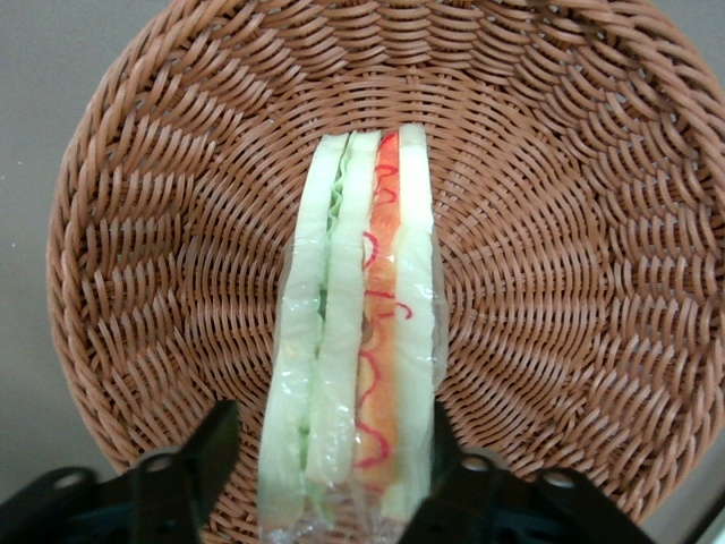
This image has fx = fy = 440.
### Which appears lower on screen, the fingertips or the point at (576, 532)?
the point at (576, 532)

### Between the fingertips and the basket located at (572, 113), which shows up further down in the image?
the fingertips

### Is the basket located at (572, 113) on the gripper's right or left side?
right

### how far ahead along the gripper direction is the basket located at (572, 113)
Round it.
2 in

